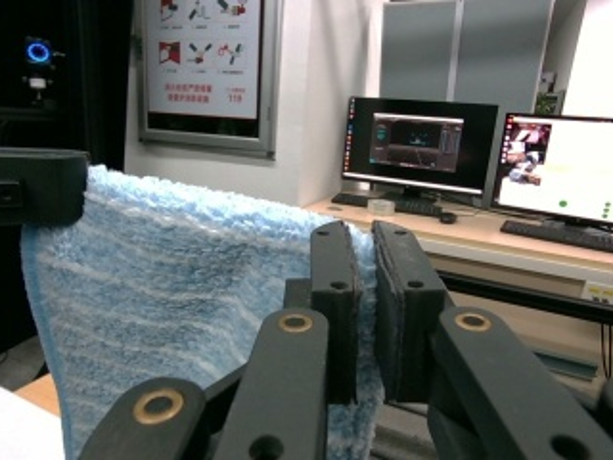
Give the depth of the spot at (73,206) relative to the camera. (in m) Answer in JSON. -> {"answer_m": 0.15}
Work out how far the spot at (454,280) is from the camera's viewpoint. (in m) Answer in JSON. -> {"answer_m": 1.02}
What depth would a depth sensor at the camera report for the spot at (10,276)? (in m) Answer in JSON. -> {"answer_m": 1.57}
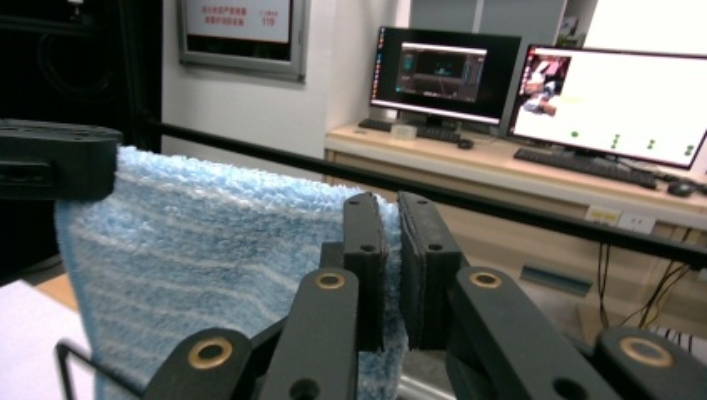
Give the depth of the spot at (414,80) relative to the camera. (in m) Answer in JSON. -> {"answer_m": 1.63}
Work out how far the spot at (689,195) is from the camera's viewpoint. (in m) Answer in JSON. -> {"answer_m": 1.09}
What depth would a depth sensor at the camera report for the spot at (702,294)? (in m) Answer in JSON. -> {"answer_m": 1.06}
